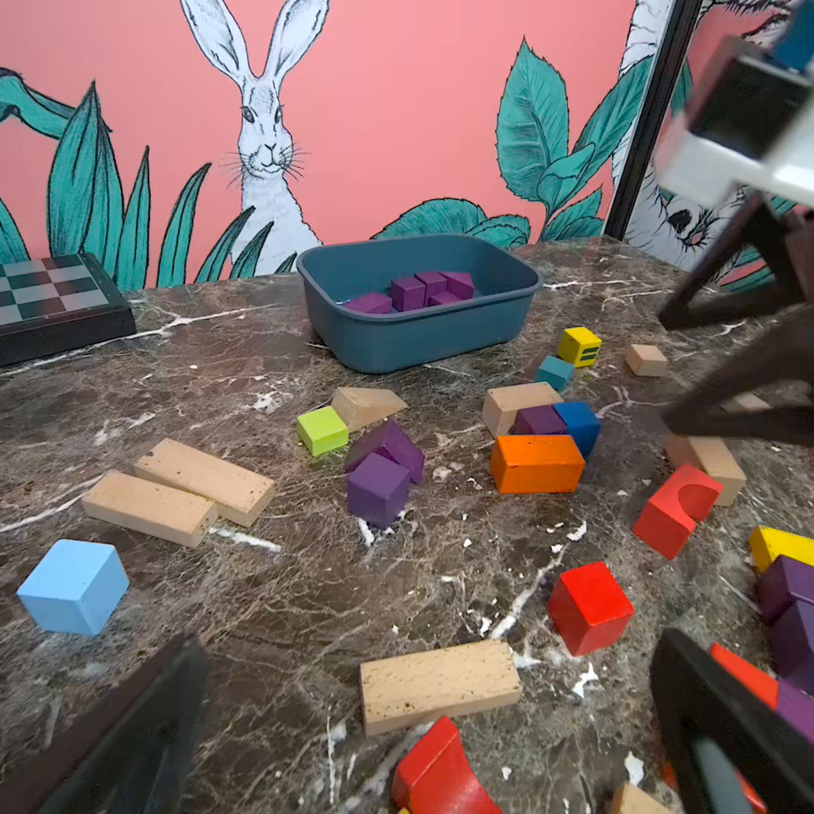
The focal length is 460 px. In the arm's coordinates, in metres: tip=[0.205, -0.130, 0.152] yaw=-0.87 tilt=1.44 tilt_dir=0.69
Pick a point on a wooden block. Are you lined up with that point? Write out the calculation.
Wooden block: at (417, 688)
Going straight down, the gripper lands: below the picture
Gap right in the picture ~ 0.010 m
Gap up in the picture ~ 0.052 m
Picture right, in the arm's axes = (cos(yaw), sin(yaw)) = (cos(-0.87), sin(-0.87)) = (0.645, -0.764)
Picture up, in the arm's axes = (-sin(yaw), cos(yaw)) = (0.764, 0.645)
Move = gap right * picture right + gap up * picture up = 0.010 * (0.645, -0.764) + 0.052 * (0.764, 0.645) = (0.046, 0.026) m
Target = tip + move = (0.205, -0.130) + (0.046, 0.026) = (0.251, -0.104) m
Distance to move = sqrt(0.046**2 + 0.026**2) = 0.053 m
Lined up (within 0.02 m)? 0.053 >= 0.02, so no
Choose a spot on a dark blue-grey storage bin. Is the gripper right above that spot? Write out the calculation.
Dark blue-grey storage bin: at (376, 343)
Going straight down, the gripper lands: below the picture
Gap right in the picture ~ -0.034 m
Gap up in the picture ~ 0.311 m
Picture right, in the arm's axes = (cos(yaw), sin(yaw)) = (cos(-0.87), sin(-0.87)) = (0.645, -0.764)
Picture up, in the arm's axes = (-sin(yaw), cos(yaw)) = (0.764, 0.645)
Move = gap right * picture right + gap up * picture up = -0.034 * (0.645, -0.764) + 0.311 * (0.764, 0.645) = (0.216, 0.227) m
Target = tip + move = (0.205, -0.130) + (0.216, 0.227) = (0.421, 0.097) m
Distance to move = sqrt(0.216**2 + 0.227**2) = 0.313 m
Lined up (within 0.02 m)? 0.313 >= 0.02, so no
